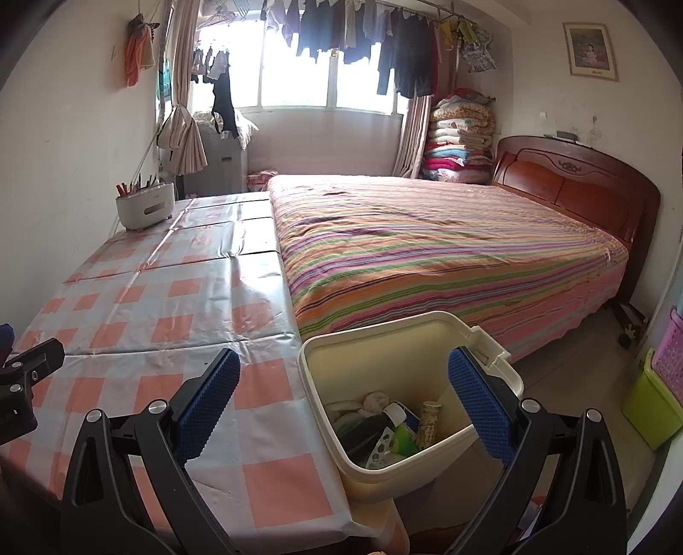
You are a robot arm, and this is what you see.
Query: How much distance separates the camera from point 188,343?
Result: 0.270 meters
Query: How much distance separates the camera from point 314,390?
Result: 0.222 meters
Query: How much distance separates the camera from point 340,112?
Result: 2.446 meters
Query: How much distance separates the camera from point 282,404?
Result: 0.215 meters
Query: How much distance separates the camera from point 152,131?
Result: 1.134 meters
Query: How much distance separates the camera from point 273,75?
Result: 2.053 meters
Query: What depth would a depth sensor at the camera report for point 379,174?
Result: 2.889 meters
